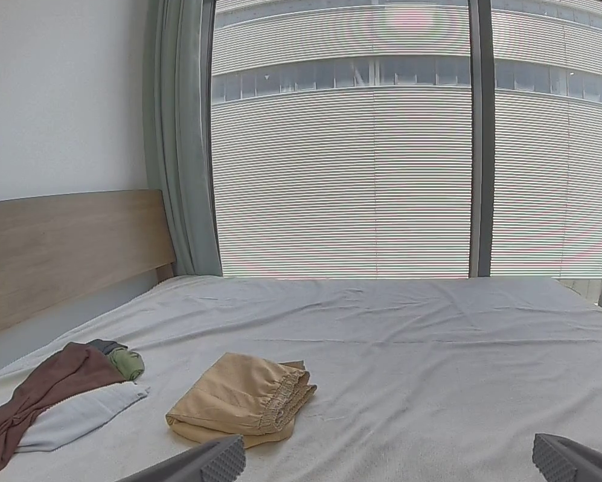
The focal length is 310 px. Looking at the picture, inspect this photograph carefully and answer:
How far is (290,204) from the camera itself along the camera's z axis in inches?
64.71

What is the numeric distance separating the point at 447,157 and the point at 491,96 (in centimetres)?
36.3

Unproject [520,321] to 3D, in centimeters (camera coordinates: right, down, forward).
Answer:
(66.0, 23.9, 77.5)

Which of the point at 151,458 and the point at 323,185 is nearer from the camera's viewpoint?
the point at 151,458

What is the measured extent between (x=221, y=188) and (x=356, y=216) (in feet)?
2.443

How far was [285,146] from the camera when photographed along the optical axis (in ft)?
5.316

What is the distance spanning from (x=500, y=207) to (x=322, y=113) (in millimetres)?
988

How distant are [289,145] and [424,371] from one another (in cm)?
131.1

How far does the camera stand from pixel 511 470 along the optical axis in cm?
29.6

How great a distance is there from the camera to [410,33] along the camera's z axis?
1387mm

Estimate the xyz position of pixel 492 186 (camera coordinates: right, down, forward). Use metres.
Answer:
(0.862, -0.277, 1.262)

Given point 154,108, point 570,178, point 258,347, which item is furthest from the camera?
point 154,108

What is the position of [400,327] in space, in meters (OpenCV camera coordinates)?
(0.285, 0.251, 0.858)

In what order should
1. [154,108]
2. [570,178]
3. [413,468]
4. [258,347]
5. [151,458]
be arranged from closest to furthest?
1. [413,468]
2. [151,458]
3. [258,347]
4. [570,178]
5. [154,108]

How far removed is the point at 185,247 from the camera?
1697 millimetres

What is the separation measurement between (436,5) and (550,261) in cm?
145.7

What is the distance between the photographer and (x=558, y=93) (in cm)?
111.6

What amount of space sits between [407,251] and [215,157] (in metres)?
1.143

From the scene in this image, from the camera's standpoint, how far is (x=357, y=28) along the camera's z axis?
1.458 m

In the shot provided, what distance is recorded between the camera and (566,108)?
1109 millimetres

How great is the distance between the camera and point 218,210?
1.754 m

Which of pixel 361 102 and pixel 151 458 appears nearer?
pixel 151 458

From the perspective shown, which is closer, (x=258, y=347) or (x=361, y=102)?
(x=258, y=347)
